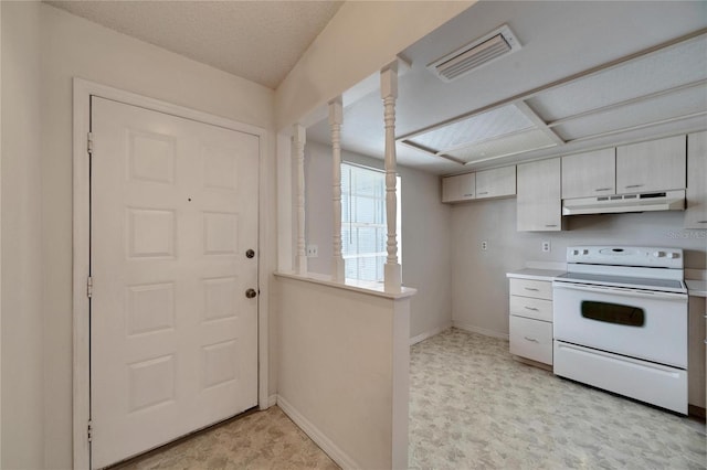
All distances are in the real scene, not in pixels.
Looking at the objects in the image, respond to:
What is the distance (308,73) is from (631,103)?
214 centimetres

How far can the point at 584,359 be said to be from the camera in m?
2.47

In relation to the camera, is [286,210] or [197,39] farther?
[286,210]

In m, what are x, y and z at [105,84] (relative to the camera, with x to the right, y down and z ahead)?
(-1.40, -0.85, 1.58)

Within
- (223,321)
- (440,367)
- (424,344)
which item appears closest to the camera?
(223,321)

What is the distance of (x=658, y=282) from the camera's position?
7.70 feet

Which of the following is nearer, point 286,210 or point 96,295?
point 96,295

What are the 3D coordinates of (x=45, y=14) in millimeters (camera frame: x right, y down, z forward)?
(-1569, -1124, 1430)

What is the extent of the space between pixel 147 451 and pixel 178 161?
1.80 meters

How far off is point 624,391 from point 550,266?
138 cm

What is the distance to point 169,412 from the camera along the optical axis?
1762mm

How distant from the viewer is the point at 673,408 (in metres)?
2.06

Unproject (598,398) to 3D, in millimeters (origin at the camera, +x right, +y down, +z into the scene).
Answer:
(2012, 1349, 2305)

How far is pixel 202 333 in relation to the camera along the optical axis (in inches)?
74.9

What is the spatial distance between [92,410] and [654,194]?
4.39m

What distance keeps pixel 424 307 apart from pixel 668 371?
2.13 metres

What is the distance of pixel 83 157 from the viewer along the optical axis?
4.94 feet

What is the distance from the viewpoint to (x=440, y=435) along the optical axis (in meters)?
1.87

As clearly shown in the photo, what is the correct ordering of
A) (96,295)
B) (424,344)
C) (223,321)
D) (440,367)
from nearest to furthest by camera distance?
(96,295) → (223,321) → (440,367) → (424,344)

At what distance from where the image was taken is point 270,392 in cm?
220

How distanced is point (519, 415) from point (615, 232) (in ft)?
7.19

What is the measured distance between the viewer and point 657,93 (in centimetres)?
173

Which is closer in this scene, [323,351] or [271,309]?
[323,351]
